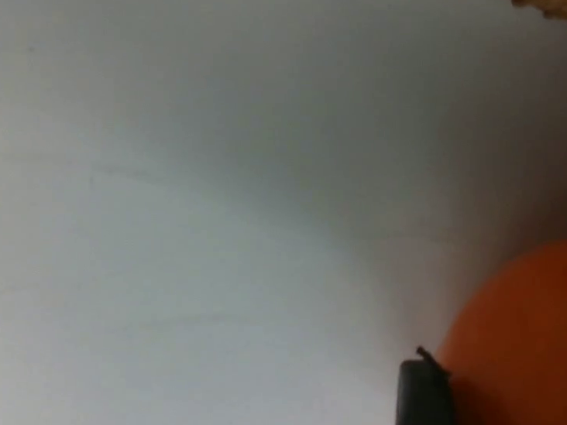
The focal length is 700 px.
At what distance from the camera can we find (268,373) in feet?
0.49

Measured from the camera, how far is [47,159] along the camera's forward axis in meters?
0.14

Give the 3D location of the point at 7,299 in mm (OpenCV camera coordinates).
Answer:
(-55, 18, 144)

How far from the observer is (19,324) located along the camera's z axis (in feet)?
0.48

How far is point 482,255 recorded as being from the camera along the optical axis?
0.493ft

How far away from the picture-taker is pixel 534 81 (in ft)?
0.48

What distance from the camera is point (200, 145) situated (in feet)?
0.47

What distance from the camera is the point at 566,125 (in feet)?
0.48

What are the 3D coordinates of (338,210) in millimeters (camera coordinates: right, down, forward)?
(11, 0, 146)

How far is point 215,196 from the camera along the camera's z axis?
0.473 ft

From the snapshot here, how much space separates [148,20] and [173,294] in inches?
2.15

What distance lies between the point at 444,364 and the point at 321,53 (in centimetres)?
6.5

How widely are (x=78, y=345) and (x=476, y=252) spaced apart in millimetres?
86

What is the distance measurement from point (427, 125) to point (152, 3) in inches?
2.35

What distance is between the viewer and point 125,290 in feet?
0.48

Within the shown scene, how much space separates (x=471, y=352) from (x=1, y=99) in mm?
99

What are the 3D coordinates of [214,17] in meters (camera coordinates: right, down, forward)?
(-0.013, -0.038, 0.139)

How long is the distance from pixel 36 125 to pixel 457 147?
0.277 ft
